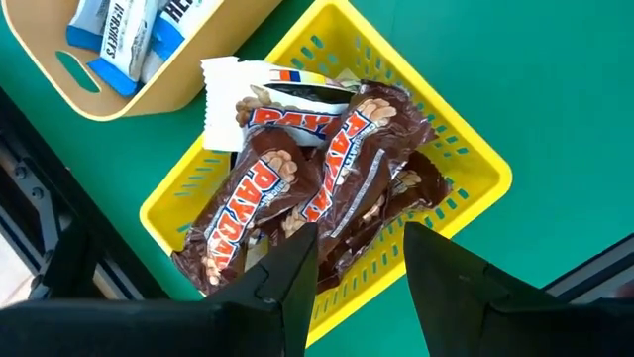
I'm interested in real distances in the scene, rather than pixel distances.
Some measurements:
1. Measure the straight-line distance from the point at (502, 291) to the point at (540, 292). No need to be exact.
8 mm
2. Measure the straight-line distance from the point at (471, 317) to the point at (65, 134).
A. 192 mm
B. 509 mm
C. 829 mm
D. 313 mm
D. 313 mm
3. Measure the straight-line distance from the point at (540, 93) to the point at (53, 214).
A. 327 mm
B. 167 mm
C. 85 mm
A. 327 mm
4. Along the viewing direction, how far away is the point at (65, 134)?
A. 114 mm
B. 386 mm
C. 257 mm
D. 172 mm
C. 257 mm
5. Could you estimate how far the point at (502, 291) is from the camera?
A. 124 mm
B. 60 mm
C. 527 mm
D. 256 mm
B. 60 mm
6. Where along the depth axis is the point at (8, 209), counting from the camera?
A. 154 mm
B. 270 mm
C. 474 mm
B. 270 mm
